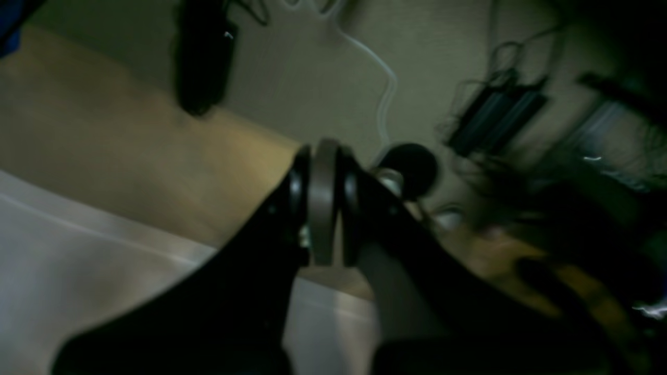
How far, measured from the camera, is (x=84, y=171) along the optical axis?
18.28 inches

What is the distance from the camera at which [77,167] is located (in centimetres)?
46.0

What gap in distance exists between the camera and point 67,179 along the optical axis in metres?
0.471
